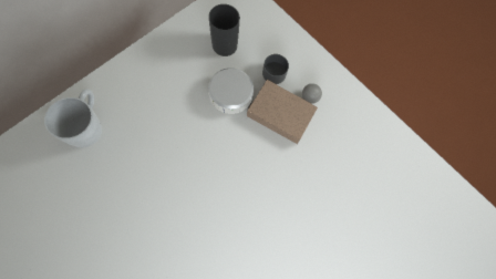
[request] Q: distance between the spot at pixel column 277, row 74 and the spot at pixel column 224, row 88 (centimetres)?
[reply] 12
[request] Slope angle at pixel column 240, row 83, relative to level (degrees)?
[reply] 0
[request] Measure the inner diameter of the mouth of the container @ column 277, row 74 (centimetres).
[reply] 5
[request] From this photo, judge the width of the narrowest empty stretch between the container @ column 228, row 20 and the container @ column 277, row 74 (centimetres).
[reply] 7
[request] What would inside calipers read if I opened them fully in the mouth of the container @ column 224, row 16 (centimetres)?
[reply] 5
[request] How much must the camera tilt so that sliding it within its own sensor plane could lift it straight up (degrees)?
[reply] 72
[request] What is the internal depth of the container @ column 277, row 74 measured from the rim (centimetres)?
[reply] 3
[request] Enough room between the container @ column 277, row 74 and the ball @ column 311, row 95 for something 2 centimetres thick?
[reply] yes
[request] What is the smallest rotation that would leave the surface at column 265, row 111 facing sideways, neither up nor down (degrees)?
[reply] 90
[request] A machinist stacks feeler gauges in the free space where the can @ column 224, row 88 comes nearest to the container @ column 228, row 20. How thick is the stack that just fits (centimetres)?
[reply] 4
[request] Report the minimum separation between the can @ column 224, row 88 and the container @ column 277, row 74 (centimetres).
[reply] 3
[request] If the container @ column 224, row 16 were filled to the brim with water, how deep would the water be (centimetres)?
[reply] 9
